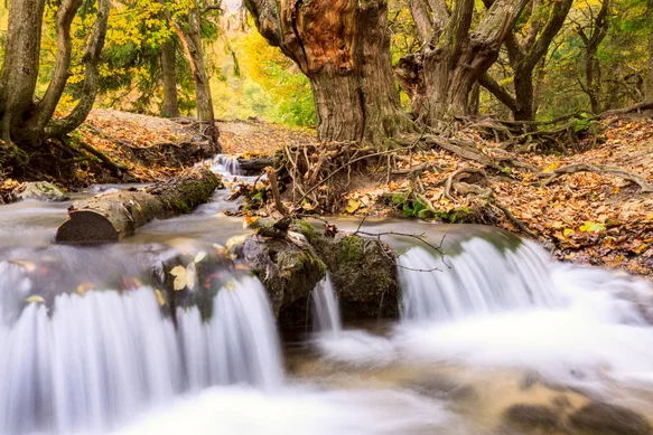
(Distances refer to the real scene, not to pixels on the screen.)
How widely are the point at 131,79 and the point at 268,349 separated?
61.6ft

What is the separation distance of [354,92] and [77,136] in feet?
19.0

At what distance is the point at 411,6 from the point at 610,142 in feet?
21.1

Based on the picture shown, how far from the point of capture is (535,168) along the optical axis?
7.92 meters

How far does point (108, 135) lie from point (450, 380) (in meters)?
10.3

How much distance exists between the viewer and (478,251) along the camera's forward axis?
200 inches

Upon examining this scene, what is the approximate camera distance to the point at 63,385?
2713 millimetres

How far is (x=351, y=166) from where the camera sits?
756cm

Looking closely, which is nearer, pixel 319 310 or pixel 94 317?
pixel 94 317

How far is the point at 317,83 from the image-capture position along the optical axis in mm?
7854

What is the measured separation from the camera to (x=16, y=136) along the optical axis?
720cm

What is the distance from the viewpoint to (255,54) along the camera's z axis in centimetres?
2071

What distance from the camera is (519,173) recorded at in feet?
25.7

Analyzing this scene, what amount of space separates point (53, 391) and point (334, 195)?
4.91 m

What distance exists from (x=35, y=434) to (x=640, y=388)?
4.05 meters

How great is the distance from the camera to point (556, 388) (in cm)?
307

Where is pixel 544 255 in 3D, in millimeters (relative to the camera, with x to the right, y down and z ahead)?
(2825, 493, 5596)

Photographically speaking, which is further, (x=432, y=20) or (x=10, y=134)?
(x=432, y=20)

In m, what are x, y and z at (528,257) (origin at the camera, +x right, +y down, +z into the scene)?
(2.45, 0.49, 5.26)

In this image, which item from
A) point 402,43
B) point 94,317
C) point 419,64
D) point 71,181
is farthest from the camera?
point 402,43

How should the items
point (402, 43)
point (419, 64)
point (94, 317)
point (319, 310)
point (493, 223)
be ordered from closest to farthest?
point (94, 317) → point (319, 310) → point (493, 223) → point (419, 64) → point (402, 43)

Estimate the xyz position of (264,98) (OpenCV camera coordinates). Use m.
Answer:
(-6.36, -12.25, 44.78)
